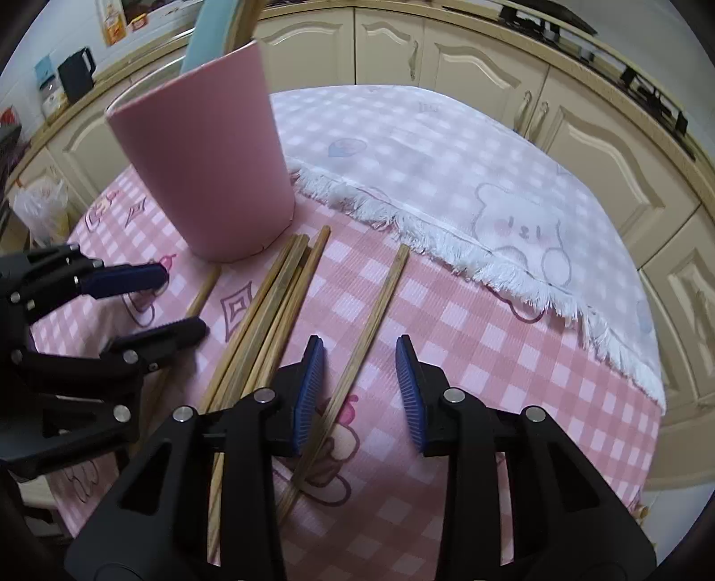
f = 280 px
Prompt: Estimate the distance that separates the spot at [154, 172] and the spot at [307, 132].
A) 11.3 in
B) 6.3 in
Response: B) 6.3 in

Prompt: depth from camera for the white fringed cloth at [469, 179]
A) 11.2 in
B) 7.3 in
Response: B) 7.3 in

Prompt: So how far away from us is the spot at [456, 255] in this picture?
A) 3.3 in
B) 1.9 in
C) 5.9 in
D) 10.5 in
Response: C) 5.9 in

Prompt: Tell me the distance between the camera and the spot at [445, 140].
A) 16.9 in
B) 8.3 in
C) 34.5 in
D) 70.1 in
Response: B) 8.3 in

Prompt: the depth at the spot at [452, 185]?
A) 10.0 in
B) 19.8 in
C) 7.1 in
D) 14.1 in
Response: C) 7.1 in

